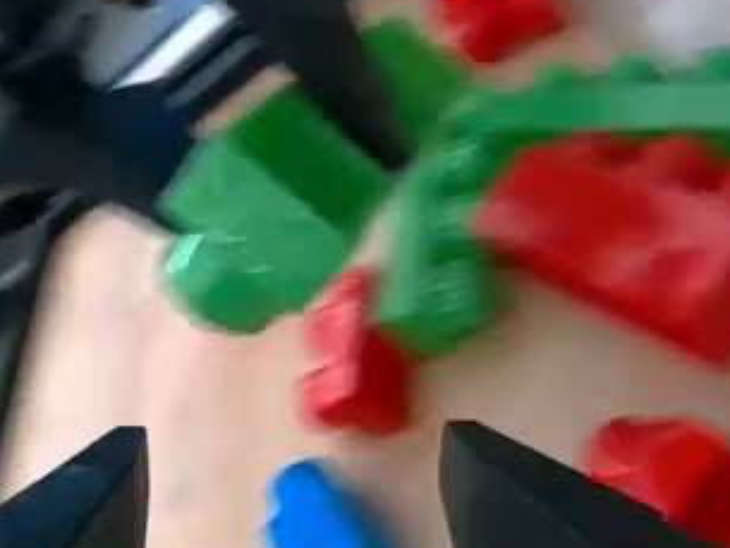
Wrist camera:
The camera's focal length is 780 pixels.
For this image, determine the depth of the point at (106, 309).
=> Approximately 54.5 centimeters
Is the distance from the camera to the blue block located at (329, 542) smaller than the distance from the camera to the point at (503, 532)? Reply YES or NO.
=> NO
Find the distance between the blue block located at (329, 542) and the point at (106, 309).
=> Approximately 34.2 centimeters
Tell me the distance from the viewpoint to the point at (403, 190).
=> Approximately 34.6 centimeters
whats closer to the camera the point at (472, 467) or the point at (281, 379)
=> The point at (472, 467)
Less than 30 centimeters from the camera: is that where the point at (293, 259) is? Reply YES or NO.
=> YES
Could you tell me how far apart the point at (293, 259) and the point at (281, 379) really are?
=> Approximately 23.5 centimeters
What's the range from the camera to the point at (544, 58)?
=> Approximately 37.6 centimeters
